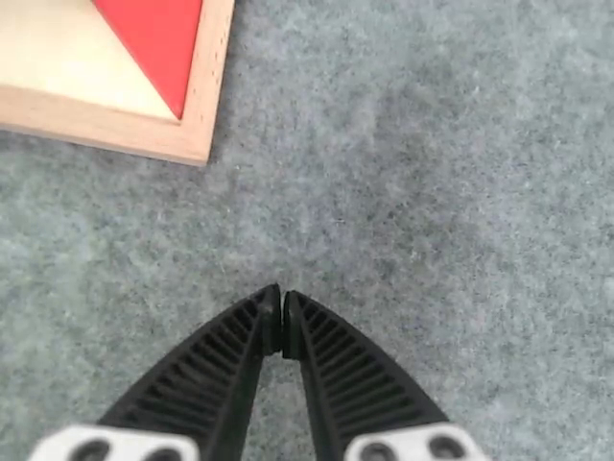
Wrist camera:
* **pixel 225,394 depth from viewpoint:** 8.7 cm
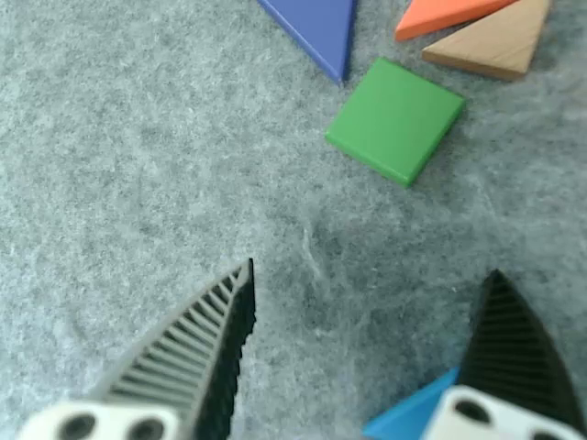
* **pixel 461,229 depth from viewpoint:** 14.1 cm
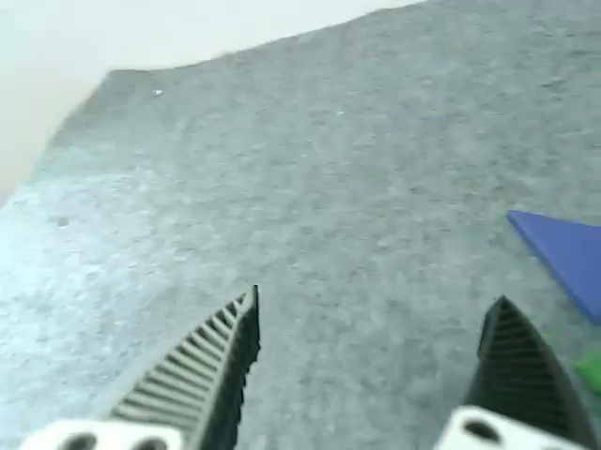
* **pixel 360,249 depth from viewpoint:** 24.2 cm
